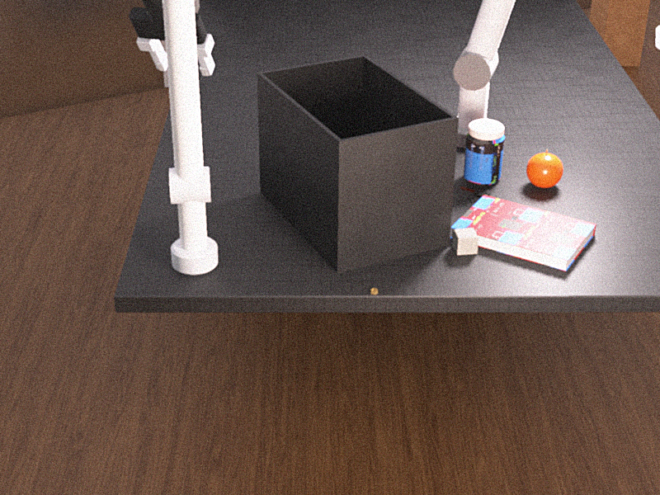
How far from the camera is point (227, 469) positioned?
222.9cm

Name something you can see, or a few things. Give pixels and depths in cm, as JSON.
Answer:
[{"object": "book", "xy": [527, 232], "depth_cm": 171.4}]

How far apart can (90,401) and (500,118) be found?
110.3cm

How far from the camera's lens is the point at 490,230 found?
1.718m

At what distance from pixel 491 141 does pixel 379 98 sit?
211 mm

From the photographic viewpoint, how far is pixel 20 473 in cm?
221.3

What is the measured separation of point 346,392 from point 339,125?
798 mm

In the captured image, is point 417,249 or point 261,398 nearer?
point 417,249

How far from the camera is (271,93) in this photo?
1721 millimetres

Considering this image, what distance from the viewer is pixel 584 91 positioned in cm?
228.5

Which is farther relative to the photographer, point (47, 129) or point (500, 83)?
point (47, 129)

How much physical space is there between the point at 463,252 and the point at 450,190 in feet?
0.331

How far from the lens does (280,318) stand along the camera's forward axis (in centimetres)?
271.8

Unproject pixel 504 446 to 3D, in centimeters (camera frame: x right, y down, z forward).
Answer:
(37.4, 42.7, 230.0)

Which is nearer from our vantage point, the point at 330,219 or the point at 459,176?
the point at 330,219

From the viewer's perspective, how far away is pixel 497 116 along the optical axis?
2166mm

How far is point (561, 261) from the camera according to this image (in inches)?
64.90

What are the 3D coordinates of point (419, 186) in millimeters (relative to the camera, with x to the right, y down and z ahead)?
(136, -93, 1631)
